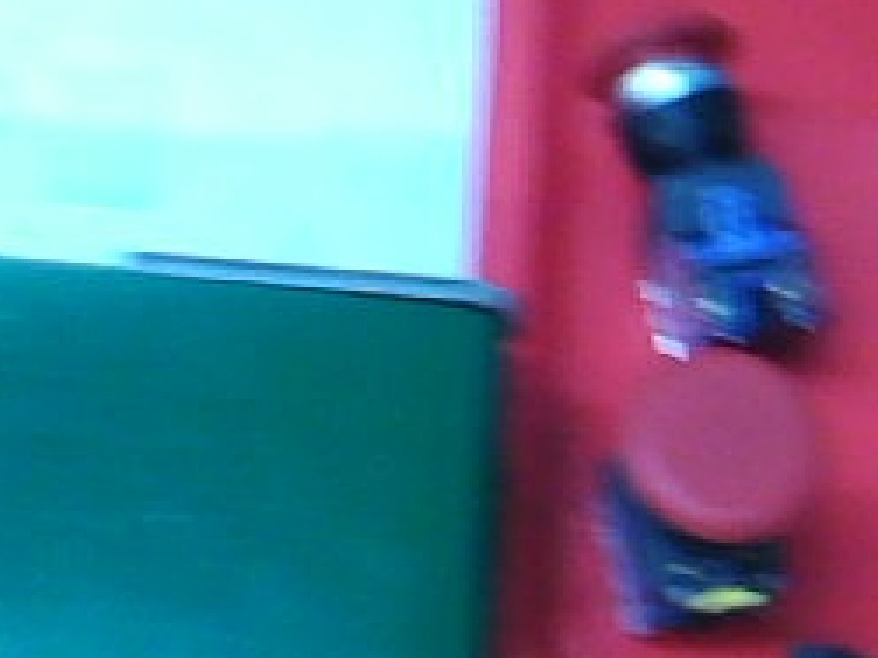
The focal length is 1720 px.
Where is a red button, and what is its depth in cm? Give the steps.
Pixel: (718, 442)
Endpoints: (620, 444), (813, 444)
Size in pixels = 813 - 620 = 193 px
True size ≈ 3.5 cm
Depth = focal length * true size / size in pixels = 1720 * 3.5 / 193 = 31.2 cm
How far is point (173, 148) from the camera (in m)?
0.445
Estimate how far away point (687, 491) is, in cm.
32.0
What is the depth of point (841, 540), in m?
0.390
